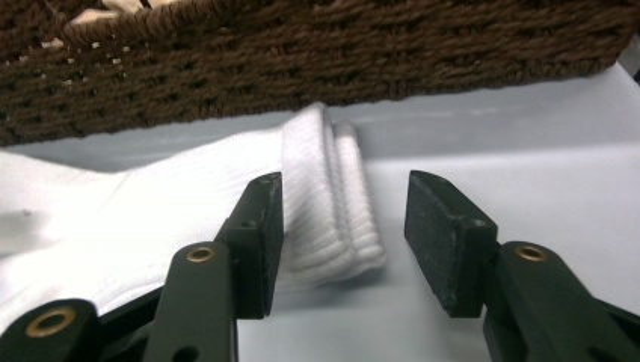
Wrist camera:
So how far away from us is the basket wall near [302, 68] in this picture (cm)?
15.2
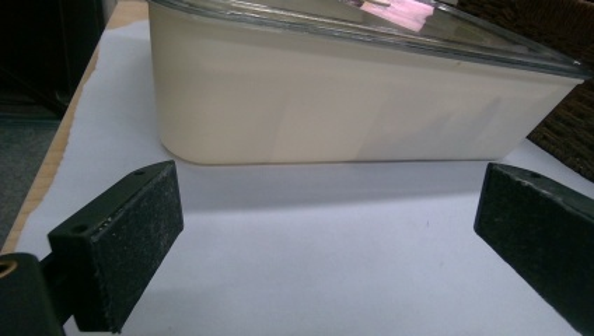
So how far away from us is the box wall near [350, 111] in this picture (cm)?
16.5
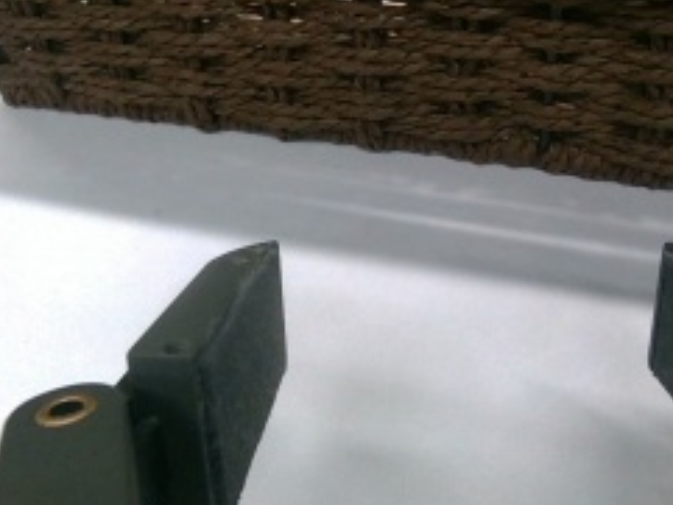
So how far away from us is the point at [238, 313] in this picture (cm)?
8.0
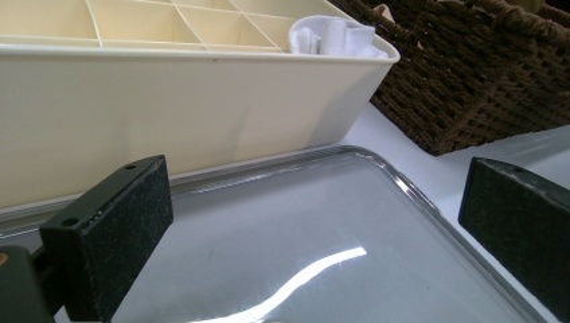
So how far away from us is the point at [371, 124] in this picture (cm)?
27.8
